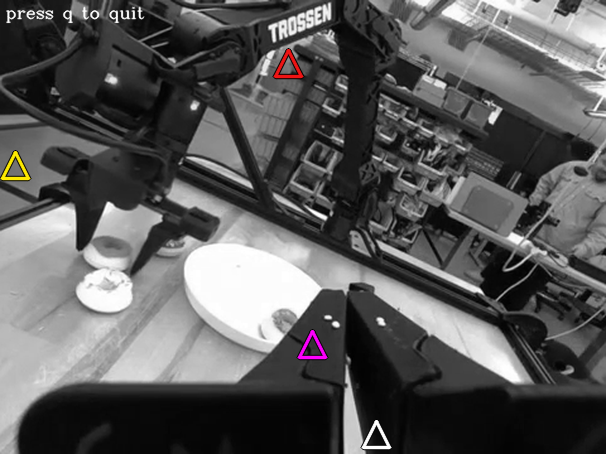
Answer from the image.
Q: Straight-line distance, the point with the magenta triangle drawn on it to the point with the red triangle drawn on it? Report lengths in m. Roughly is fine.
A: 2.7 metres
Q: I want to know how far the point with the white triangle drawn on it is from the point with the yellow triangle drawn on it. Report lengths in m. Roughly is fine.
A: 2.6 metres
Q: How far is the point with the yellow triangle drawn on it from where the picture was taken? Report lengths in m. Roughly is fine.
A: 2.2 metres
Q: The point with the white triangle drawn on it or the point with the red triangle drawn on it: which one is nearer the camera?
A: The point with the white triangle drawn on it
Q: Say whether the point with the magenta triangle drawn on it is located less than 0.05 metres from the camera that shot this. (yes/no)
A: No
